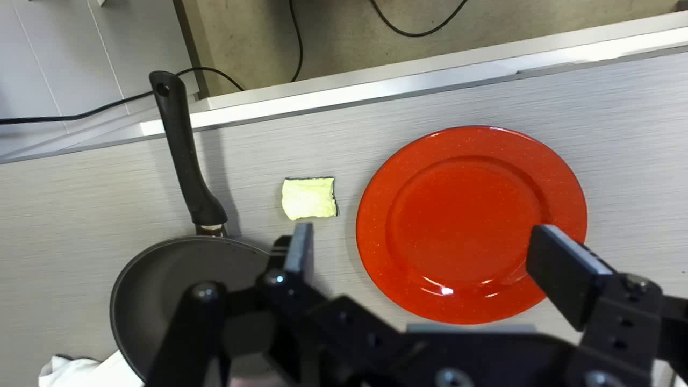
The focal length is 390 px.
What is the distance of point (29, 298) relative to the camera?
2.068 ft

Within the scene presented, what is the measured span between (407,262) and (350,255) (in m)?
0.074

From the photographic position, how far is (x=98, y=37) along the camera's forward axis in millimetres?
916

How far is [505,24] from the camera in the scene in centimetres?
119.5

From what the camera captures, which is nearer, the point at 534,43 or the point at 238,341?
the point at 238,341

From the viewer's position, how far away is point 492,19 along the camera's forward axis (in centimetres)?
119.5

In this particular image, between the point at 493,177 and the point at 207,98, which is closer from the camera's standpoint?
the point at 493,177

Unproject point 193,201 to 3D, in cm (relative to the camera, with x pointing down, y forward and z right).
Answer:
(0.9, 44.1, -16.7)

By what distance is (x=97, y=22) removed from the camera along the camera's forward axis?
3.018ft

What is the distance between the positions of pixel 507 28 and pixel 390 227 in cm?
99.7

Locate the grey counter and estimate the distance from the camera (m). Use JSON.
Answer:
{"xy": [634, 162], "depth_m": 0.424}

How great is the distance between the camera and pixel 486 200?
464 millimetres

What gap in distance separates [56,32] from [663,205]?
1052mm

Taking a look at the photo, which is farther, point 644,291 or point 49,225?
point 49,225

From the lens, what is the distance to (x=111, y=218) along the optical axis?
0.547m

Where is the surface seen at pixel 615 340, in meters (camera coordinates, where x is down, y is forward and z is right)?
(0.032, 0.086, 0.059)

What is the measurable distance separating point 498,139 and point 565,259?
304 millimetres

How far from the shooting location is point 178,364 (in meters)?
0.084
